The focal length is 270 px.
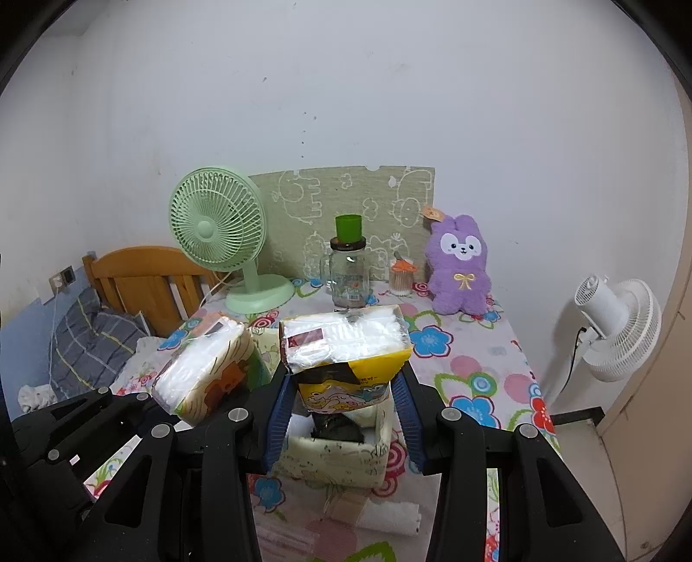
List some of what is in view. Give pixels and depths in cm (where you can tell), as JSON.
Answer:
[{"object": "green fan", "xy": [216, 229], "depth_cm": 43.0}, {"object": "desk", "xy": [485, 359], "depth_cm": 39.0}, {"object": "yellow wrapper", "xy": [346, 350], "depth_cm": 9.3}, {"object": "purple plush rabbit", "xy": [461, 268], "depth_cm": 49.2}, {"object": "white folded cloth", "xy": [389, 519], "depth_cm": 18.6}, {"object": "grey checked pillow", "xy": [91, 346]}]

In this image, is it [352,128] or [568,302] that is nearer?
[352,128]

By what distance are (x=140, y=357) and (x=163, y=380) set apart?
0.70 meters

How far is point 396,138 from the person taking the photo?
505 mm

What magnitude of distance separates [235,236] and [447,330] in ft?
1.40

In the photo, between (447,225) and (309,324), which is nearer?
(309,324)

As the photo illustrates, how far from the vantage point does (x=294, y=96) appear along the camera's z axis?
1.590ft

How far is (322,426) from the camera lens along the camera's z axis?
0.27 m

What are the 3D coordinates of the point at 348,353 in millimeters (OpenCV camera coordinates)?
(2, 20, 92)

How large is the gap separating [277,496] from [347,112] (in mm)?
688

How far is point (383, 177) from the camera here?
0.56m

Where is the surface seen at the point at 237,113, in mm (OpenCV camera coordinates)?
(-270, -464, 517)

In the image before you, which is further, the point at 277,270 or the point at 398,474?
the point at 277,270

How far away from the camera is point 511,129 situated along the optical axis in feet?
1.41

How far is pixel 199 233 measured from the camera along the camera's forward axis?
0.43m

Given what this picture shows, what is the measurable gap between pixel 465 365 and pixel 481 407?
0.09 meters

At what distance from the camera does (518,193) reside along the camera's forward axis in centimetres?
49.9

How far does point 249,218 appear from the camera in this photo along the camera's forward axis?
439 millimetres
